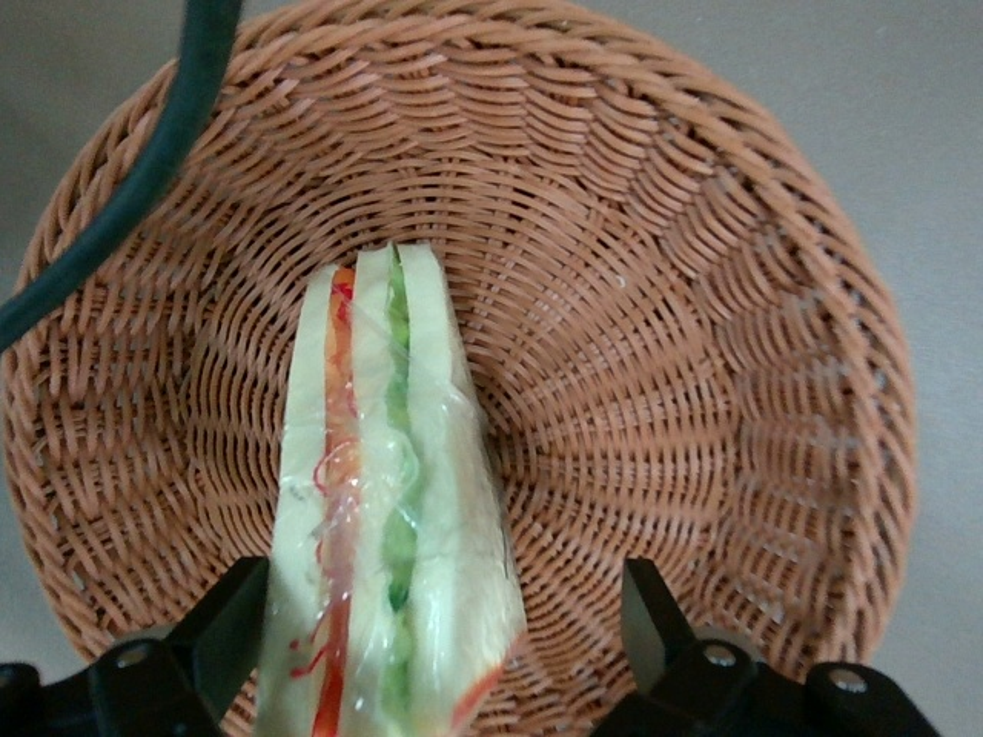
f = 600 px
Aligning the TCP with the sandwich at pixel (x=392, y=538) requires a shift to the left.
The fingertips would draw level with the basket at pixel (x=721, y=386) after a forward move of 54 mm.
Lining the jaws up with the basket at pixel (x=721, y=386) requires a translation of 92 mm right and 40 mm up.
